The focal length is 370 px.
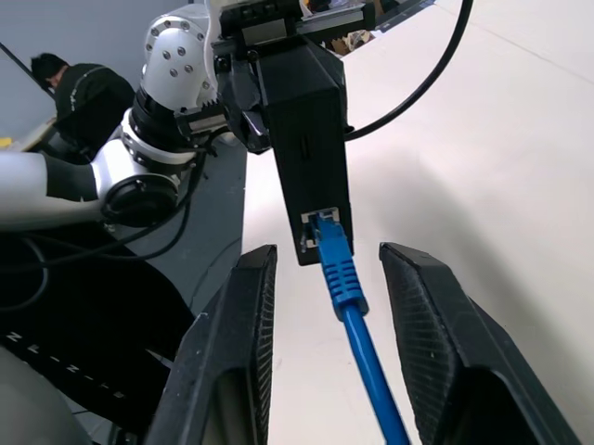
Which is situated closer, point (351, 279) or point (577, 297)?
point (351, 279)

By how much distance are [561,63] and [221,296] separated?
484 mm

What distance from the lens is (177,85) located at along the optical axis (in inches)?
9.98

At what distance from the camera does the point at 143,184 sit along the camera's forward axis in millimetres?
298

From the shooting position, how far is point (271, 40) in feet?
0.488

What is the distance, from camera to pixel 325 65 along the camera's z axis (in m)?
0.124

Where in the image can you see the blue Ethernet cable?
(344, 283)

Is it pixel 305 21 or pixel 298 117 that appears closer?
pixel 298 117

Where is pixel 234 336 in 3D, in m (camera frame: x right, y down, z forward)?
(-0.009, 0.019, 0.061)

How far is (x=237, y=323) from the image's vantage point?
0.064 meters

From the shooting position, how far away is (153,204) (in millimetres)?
307

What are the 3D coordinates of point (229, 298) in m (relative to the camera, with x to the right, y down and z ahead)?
(-0.011, 0.015, 0.069)

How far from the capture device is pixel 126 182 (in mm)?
295

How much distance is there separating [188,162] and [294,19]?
18.8 cm

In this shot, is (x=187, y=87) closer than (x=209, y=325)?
No

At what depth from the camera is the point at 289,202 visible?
129mm

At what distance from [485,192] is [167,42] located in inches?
11.29

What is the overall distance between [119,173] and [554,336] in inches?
13.07
